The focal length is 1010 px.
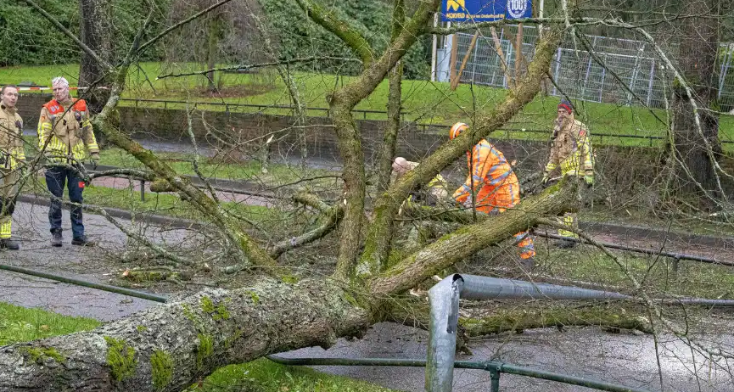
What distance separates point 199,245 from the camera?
30.6 feet

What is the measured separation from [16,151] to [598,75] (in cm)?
970

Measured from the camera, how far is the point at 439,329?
5.82 metres

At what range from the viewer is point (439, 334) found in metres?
5.82

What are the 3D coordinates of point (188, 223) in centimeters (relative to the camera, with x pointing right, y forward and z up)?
(-174, 997, -27)

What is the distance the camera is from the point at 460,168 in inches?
406

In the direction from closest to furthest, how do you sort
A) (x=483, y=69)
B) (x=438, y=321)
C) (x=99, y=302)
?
(x=438, y=321) → (x=99, y=302) → (x=483, y=69)

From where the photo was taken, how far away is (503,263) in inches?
346

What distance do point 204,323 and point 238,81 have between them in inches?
787

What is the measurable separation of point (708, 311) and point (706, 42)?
3.67 meters

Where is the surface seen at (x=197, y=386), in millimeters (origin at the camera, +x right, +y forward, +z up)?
(-1061, 6358, -1192)

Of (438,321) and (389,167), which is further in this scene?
(389,167)

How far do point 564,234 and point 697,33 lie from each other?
11.0 feet

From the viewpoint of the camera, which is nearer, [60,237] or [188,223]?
[188,223]

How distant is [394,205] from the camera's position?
7740mm

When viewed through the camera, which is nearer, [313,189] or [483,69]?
[313,189]

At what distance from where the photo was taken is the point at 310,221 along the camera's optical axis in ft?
30.7

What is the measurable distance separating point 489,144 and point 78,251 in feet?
16.5

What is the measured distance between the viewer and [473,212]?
8.20 m

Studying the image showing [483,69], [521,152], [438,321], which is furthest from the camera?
[483,69]

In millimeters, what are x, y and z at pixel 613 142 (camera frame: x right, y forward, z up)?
(3990, 16172, 858)

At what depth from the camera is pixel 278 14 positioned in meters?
16.1

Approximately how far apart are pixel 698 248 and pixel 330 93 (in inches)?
273
